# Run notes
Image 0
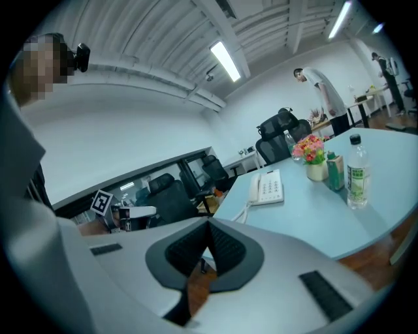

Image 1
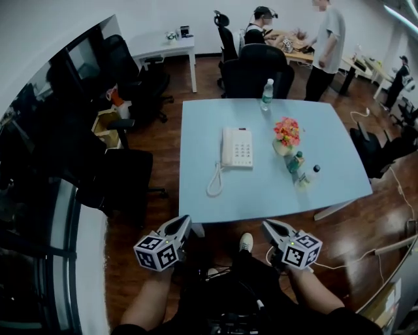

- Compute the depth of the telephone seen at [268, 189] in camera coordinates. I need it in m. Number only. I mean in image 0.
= 0.42
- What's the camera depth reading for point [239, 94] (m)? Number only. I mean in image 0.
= 2.45
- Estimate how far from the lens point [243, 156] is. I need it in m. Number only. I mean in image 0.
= 2.06
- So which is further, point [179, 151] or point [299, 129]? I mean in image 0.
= point [179, 151]
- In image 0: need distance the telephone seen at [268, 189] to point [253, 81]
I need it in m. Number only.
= 3.18
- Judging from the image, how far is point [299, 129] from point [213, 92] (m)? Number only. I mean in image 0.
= 2.95
